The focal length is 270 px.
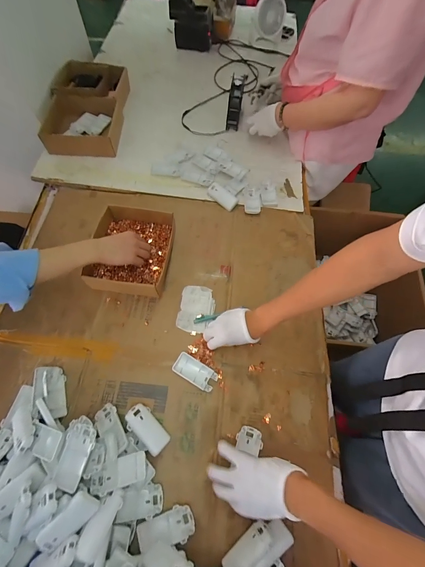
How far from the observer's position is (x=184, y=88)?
1032 millimetres

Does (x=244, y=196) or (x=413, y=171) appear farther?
(x=413, y=171)

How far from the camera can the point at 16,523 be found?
1.372 ft

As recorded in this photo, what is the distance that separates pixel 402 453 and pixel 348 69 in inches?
28.59

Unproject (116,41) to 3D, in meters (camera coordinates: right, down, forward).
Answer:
(-0.367, -0.922, 1.025)

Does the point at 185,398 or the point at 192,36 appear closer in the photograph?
the point at 185,398

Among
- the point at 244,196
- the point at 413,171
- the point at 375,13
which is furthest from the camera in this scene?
the point at 413,171

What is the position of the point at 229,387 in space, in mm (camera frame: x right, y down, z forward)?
(36, 221, 573)

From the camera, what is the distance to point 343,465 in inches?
21.09

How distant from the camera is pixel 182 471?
507mm

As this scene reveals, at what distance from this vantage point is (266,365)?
0.597 meters

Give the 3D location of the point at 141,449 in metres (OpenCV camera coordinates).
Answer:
(-0.133, 0.308, 0.501)

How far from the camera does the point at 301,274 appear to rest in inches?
27.47

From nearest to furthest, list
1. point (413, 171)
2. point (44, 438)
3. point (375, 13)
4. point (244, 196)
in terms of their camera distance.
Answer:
point (44, 438), point (375, 13), point (244, 196), point (413, 171)

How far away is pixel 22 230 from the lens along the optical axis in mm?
1126

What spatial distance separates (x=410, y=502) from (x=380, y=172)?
1.722m

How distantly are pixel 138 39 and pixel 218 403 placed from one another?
1.333m

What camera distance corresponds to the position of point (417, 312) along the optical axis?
946 mm

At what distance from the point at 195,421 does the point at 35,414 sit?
30.0cm

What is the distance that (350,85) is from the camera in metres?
0.609

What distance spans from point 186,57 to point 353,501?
1424 mm

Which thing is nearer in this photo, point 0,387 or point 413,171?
point 0,387

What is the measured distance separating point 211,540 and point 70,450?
288mm
